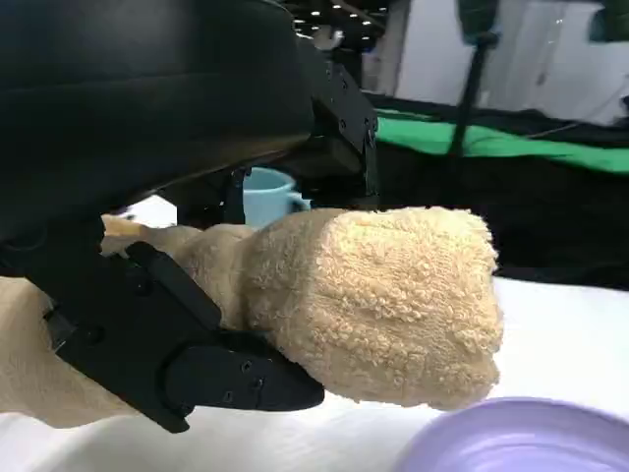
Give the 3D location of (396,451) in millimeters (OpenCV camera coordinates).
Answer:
(42, 119, 212)

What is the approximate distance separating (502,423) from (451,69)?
1724mm

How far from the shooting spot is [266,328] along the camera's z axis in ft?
0.340

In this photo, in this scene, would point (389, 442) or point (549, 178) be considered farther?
point (549, 178)

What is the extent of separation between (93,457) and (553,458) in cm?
24.2

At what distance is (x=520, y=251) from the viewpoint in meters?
0.718

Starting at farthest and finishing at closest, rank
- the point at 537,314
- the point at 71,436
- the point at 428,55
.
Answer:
1. the point at 428,55
2. the point at 537,314
3. the point at 71,436

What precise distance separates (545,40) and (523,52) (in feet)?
0.248

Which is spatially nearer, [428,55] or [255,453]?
[255,453]

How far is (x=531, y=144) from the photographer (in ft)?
2.286

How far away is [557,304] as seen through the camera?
1.288 ft

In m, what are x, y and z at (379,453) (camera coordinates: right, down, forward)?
(0.033, 0.118, 0.210)

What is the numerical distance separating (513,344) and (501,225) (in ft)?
1.467

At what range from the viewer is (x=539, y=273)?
27.76 inches

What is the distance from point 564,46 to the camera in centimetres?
133.8

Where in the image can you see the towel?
(373,306)

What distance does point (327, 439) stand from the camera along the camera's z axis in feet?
0.705

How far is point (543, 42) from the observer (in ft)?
4.477
